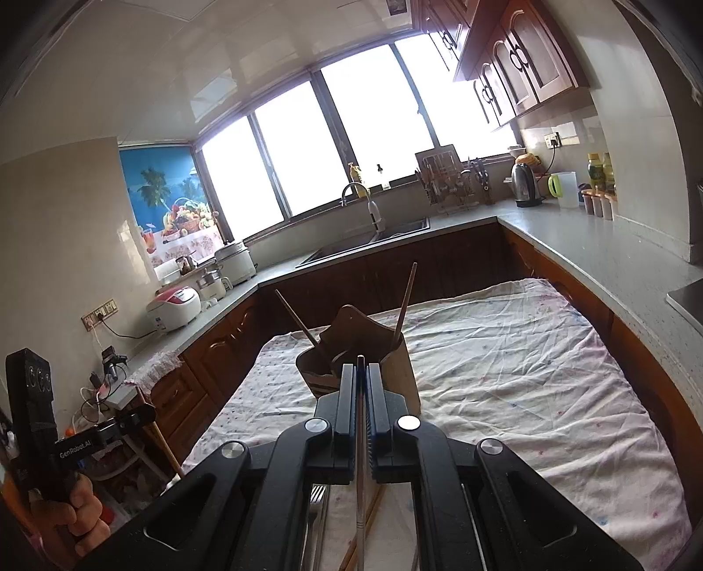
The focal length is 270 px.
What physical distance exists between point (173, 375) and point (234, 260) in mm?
1083

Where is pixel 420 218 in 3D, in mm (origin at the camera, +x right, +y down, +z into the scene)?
(421, -549, 1699)

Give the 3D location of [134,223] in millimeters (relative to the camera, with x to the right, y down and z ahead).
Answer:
(-1493, -525, 1303)

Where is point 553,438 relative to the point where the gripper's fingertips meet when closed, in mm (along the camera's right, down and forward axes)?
(240, 132, 105)

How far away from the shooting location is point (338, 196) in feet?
6.68

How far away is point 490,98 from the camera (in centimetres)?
110.0

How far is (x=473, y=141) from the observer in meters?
1.59

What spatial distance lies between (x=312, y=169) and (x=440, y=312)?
184.1 cm

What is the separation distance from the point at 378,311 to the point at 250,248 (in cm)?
137.4

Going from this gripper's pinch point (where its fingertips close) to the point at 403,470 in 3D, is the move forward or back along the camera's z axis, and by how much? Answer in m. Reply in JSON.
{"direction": "back", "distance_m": 0.065}

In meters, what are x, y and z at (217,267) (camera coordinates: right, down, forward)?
(-1.061, -0.257, 1.854)

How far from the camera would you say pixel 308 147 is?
191.1 centimetres

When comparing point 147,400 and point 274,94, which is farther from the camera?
point 274,94

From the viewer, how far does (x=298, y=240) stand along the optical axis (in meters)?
2.07

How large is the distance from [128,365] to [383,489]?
144.9cm

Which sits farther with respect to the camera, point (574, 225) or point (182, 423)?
point (182, 423)

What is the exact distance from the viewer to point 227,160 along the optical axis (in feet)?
6.77

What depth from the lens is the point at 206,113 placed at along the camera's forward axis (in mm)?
1636

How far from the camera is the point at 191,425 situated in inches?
37.62

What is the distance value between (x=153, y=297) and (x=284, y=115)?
174.5 centimetres

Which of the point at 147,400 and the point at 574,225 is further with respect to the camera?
the point at 147,400

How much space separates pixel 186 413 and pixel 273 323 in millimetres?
859

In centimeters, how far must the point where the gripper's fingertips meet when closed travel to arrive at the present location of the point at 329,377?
23.7

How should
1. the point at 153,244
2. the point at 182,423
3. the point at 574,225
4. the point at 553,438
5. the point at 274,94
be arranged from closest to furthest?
the point at 553,438 → the point at 574,225 → the point at 182,423 → the point at 153,244 → the point at 274,94

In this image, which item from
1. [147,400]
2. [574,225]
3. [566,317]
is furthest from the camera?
[147,400]

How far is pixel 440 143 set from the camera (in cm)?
167.0

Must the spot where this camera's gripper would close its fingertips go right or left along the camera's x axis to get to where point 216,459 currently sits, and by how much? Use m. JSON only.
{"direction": "left", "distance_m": 0.038}
